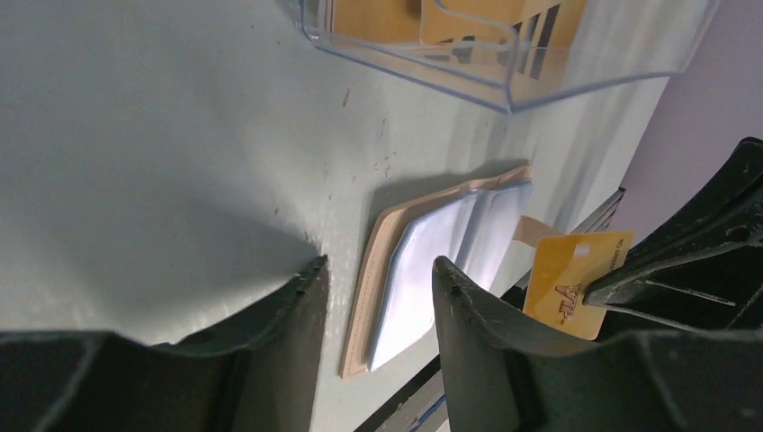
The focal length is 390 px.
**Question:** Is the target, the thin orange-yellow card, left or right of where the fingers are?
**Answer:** right

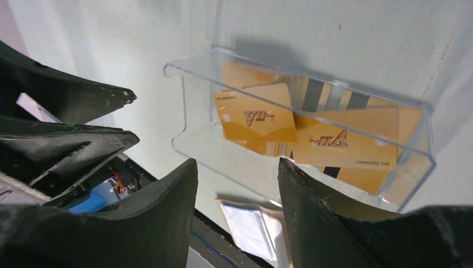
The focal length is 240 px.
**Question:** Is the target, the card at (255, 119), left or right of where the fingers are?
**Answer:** right

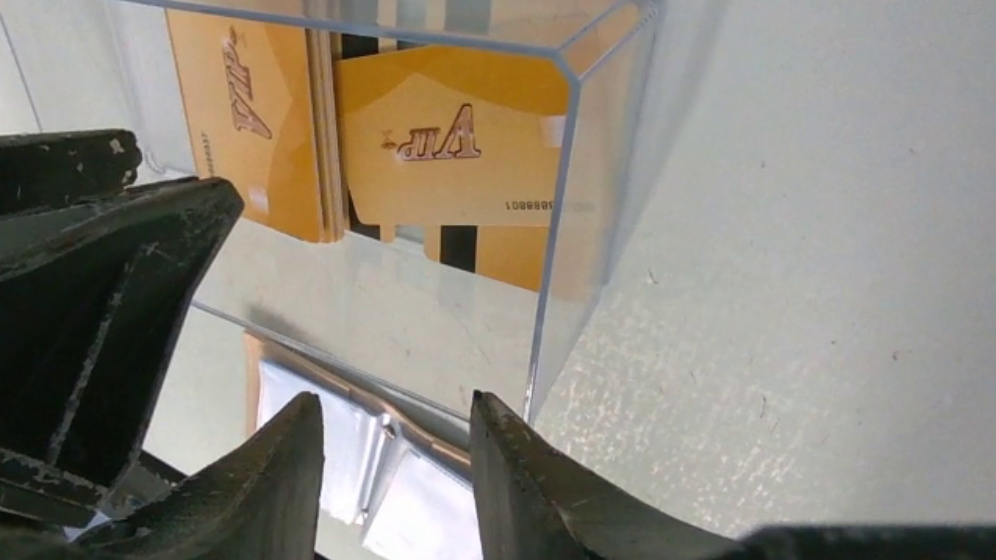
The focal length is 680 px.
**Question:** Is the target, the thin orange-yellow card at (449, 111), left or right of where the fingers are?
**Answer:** right

